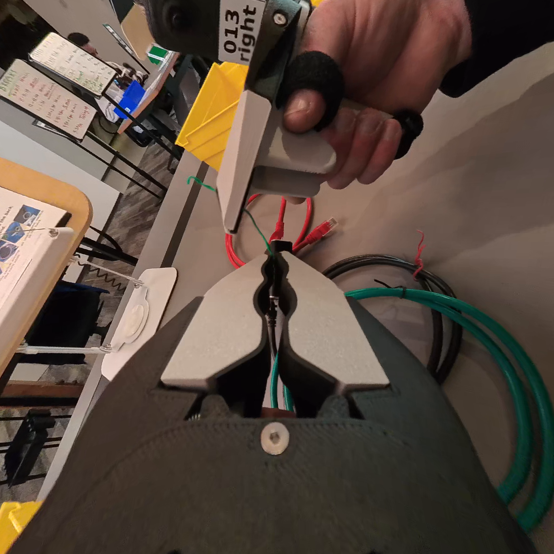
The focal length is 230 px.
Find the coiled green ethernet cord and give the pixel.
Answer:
(511, 371)

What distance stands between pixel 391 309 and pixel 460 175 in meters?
0.134

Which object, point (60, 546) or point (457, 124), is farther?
point (457, 124)

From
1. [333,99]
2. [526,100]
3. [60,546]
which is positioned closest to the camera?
[60,546]

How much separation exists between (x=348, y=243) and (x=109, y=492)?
0.793ft

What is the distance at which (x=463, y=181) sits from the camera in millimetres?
201

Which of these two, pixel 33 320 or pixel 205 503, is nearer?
pixel 205 503

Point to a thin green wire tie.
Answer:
(258,229)

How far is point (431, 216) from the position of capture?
0.206 m

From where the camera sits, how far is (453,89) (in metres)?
0.177

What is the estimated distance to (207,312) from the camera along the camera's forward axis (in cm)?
8.6

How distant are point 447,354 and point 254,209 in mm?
308

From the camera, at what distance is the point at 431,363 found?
157 mm

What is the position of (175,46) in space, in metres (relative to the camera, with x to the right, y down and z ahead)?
(-0.072, -0.165, 0.166)

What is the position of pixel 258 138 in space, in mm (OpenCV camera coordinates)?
(-9, -67, 112)

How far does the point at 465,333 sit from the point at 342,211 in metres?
0.165

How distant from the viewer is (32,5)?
4746 millimetres

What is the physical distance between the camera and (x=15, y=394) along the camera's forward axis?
71.28 inches

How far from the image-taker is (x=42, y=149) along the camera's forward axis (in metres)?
3.484
